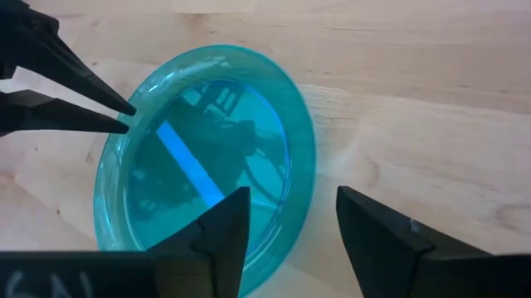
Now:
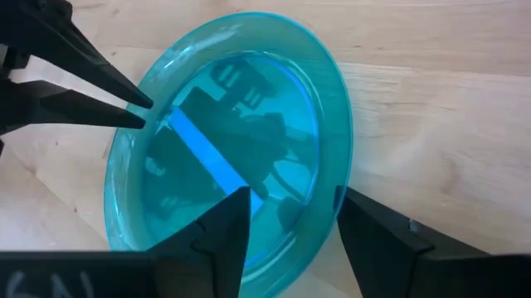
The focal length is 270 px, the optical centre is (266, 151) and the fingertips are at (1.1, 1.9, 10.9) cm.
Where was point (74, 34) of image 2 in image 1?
[61, 47]
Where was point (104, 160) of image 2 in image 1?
[87, 164]
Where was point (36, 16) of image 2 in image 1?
[29, 34]
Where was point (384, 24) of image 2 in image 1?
[329, 54]
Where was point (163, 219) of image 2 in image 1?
[146, 221]
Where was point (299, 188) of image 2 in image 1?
[268, 188]
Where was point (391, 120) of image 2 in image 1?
[332, 131]
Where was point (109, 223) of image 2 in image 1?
[98, 224]
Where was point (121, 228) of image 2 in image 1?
[109, 229]
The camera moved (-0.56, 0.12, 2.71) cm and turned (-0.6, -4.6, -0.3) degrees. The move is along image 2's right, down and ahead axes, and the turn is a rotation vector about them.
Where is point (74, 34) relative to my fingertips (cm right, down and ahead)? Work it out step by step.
Match in image 1: (61, 47)
Lens distortion: small
With the camera's turn undone = (61, 47) rotated by (0.6, 4.6, 0.3) degrees = (93, 49)
Parallax in x = 93 - 74 = 19 px
Pixels from centre = 93 - 266 = -173 px
Depth = (focal length * move right - pixels from centre * move ahead) / parallax = (270 * (-0.56) - (-173) * 2.71) / 19 = (-151.2 - (-468.83)) / 19 = 317.63 / 19 = 16.7 cm
Right of the camera ~ -12.1 cm
Down from the camera ~ -7.3 cm
Offset = (right, down, depth) - fingertips = (-12.1, -7.3, 16.7) - (1.1, 1.9, 10.9) = (-13.2, -9.2, 5.8) cm
Is that point where the fingertips would close? no
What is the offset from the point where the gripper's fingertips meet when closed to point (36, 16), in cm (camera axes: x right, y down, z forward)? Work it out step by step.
Match in image 1: (29, 34)
Lens distortion: small
With the camera's turn undone = (29, 34) rotated by (0.6, 4.6, 0.3) degrees = (65, 37)
Parallax in x = 65 - 36 = 29 px
Pixels from centre = 65 - 266 = -201 px
Depth = (focal length * move right - pixels from centre * move ahead) / parallax = (270 * (-0.56) - (-201) * 2.71) / 29 = (-151.2 - (-544.71)) / 29 = 393.51 / 29 = 13.6 cm
Right of the camera ~ -11.7 cm
Down from the camera ~ -6.9 cm
Offset = (right, down, depth) - fingertips = (-11.7, -6.9, 13.6) - (1.1, 1.9, 10.9) = (-12.8, -8.8, 2.7) cm
Is that point where the fingertips would close? no
